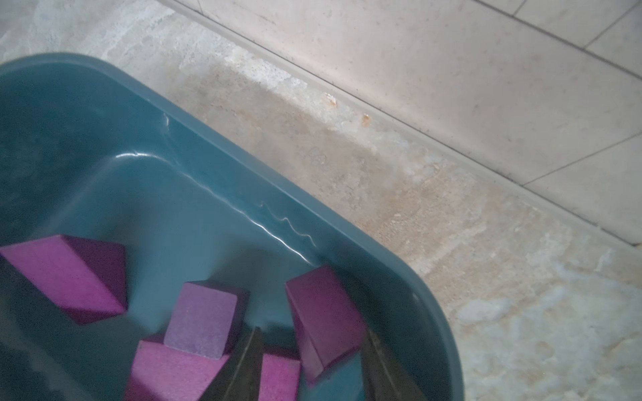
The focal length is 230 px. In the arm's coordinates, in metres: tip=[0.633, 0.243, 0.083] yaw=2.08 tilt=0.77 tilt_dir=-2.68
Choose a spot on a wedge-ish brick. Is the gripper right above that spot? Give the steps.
Wedge-ish brick: at (322, 306)
Where the gripper would land: (312, 330)
Gap right in the image ≈ 0.005 m
Gap up in the image ≈ 0.010 m
Image right, in the arm's axes = (cos(yaw), sin(yaw)) = (cos(2.08), sin(2.08)) = (-0.487, 0.873)
Image up, in the arm's axes = (-sin(yaw), cos(yaw)) = (-0.873, -0.487)
Move = gap right * image right + gap up * image up = 0.005 * (-0.487, 0.873) + 0.010 * (-0.873, -0.487) = (-0.011, -0.001) m
Goal = tip + move = (0.633, 0.243) + (-0.011, -0.001) = (0.622, 0.242) m
Length of the move = sqrt((-0.011)^2 + (-0.001)^2) = 0.011 m
Lined up (within 0.02 m)? 0.011 < 0.02, so yes
